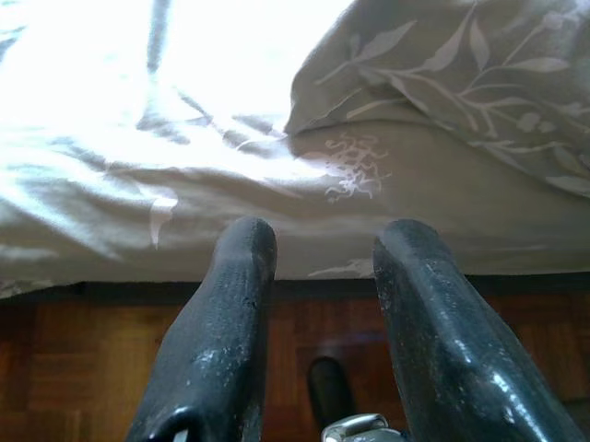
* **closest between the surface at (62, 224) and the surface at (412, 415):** The surface at (412, 415)
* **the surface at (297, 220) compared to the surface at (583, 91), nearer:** The surface at (583, 91)
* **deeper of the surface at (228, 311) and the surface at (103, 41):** The surface at (103, 41)
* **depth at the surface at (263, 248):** 3 inches
